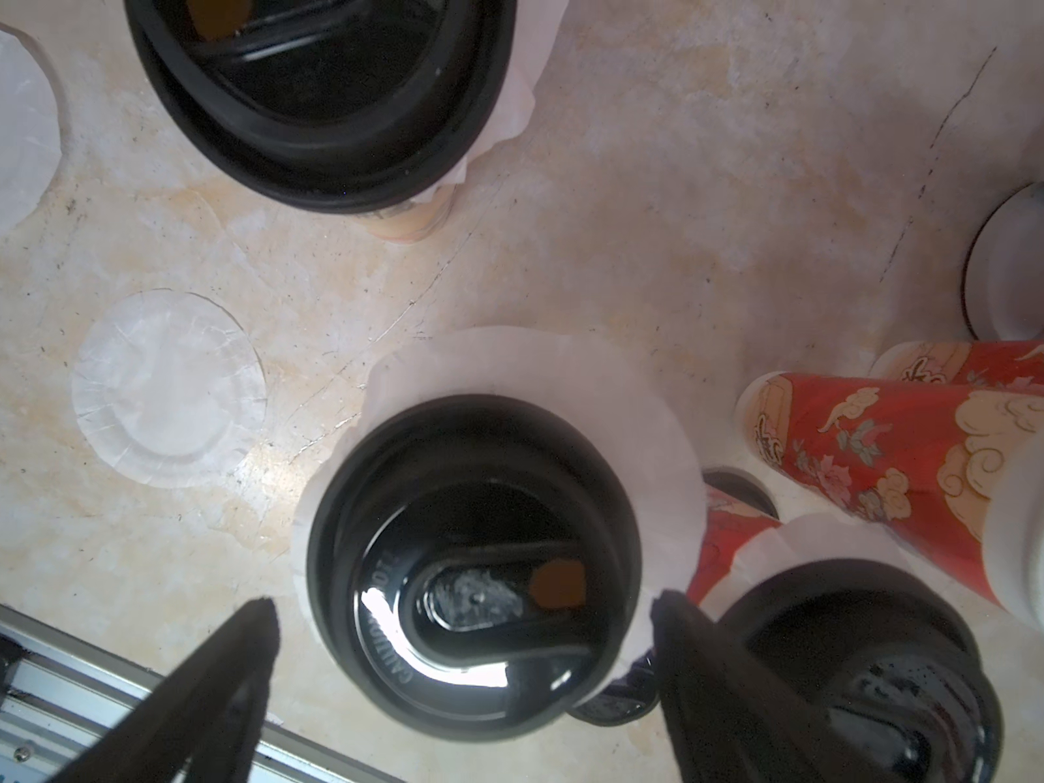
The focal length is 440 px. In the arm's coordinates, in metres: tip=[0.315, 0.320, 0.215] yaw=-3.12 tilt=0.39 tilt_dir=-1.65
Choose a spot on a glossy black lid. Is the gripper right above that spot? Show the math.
Glossy black lid: pixel (474, 562)
Where the gripper would land: (460, 604)
Error right in the picture ≈ 0.003 m
Error up in the picture ≈ 0.011 m
Picture right, in the arm's axes = (cos(yaw), sin(yaw)) = (cos(-3.12), sin(-3.12)) = (-1.000, -0.022)
Picture up, in the arm's axes = (-sin(yaw), cos(yaw)) = (0.022, -1.000)
Move = error right × picture right + error up × picture up = 0.003 × (-1.000, -0.022) + 0.011 × (0.022, -1.000) = (-0.003, -0.011) m
Target = tip + move = (0.315, 0.320) + (-0.003, -0.011) = (0.312, 0.309) m
Distance to move = √((-0.003)² + (-0.011)²) = 0.011 m
Lined up (within 0.02 m)? 0.011 < 0.02, so yes
